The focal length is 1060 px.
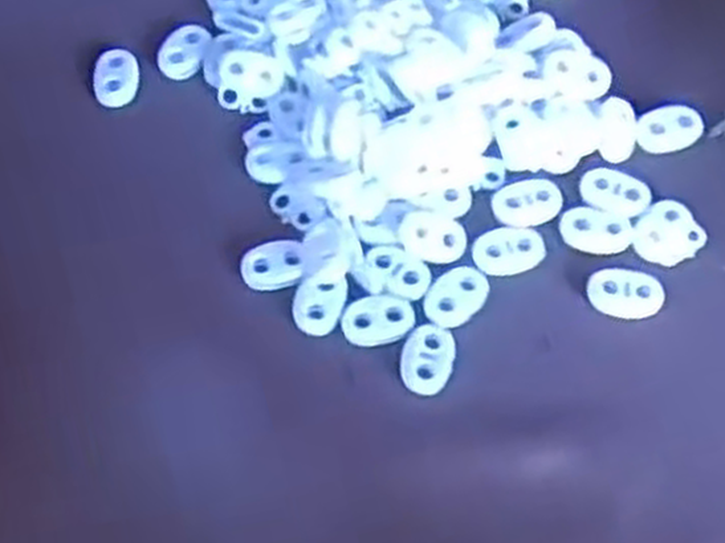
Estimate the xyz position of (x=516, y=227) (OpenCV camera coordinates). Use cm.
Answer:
(4.9, -1.4, 34.8)

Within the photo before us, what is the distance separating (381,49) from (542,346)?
11.4 cm

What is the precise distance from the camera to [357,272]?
0.335m

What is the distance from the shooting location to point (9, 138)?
1.179ft

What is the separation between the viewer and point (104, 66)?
367 millimetres

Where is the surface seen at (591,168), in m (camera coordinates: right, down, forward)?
(0.076, -0.034, 0.359)

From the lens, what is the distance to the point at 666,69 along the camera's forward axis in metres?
0.381

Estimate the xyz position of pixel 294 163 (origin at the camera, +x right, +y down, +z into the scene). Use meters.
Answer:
(-0.023, -0.036, 0.352)

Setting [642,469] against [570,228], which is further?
[570,228]

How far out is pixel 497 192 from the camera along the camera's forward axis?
1.160ft

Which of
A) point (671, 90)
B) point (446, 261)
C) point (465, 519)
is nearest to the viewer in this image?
point (465, 519)

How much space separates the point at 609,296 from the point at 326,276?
0.289 feet

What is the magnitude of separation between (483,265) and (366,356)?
0.159 ft

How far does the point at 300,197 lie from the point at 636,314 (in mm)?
113

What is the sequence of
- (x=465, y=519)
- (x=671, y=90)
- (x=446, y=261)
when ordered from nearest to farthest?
(x=465, y=519) < (x=446, y=261) < (x=671, y=90)

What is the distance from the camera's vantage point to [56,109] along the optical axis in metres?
0.366

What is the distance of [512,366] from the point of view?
0.329 meters

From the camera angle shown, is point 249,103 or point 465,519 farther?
point 249,103

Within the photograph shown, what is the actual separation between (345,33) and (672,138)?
116 mm

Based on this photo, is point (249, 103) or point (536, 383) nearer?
point (536, 383)

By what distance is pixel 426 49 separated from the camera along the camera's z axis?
36.1cm

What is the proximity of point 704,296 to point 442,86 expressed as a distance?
0.354ft

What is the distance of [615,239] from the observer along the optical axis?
348 mm
